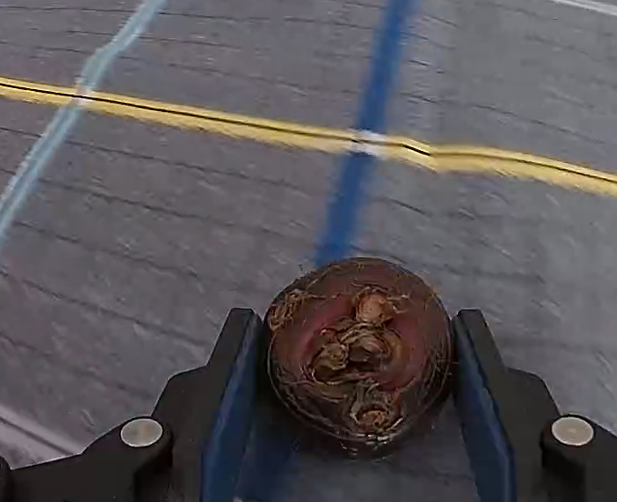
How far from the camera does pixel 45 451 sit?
11.9 centimetres

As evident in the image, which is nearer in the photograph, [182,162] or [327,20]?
[182,162]

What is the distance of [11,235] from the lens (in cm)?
15.4

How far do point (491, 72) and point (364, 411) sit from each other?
5.20 inches

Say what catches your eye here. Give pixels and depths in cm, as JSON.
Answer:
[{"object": "plaid grey-blue cloth", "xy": [540, 39], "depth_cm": 18.8}]

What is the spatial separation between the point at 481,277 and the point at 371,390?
0.176ft

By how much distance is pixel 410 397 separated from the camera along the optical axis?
0.322 feet

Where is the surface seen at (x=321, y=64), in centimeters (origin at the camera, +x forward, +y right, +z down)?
(18.5, 0.4, -6.4)

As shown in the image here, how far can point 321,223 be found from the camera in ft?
0.491

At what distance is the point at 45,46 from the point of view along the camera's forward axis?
0.205 m

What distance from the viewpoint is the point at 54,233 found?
154mm

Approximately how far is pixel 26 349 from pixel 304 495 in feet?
0.263

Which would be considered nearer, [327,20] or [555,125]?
[555,125]

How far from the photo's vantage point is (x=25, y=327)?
5.40 inches

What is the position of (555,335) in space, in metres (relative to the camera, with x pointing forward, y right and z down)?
(0.127, 0.060, 0.022)

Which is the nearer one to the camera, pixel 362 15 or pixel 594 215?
pixel 594 215

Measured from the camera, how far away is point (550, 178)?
15.2 centimetres

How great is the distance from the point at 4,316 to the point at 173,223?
0.056 meters
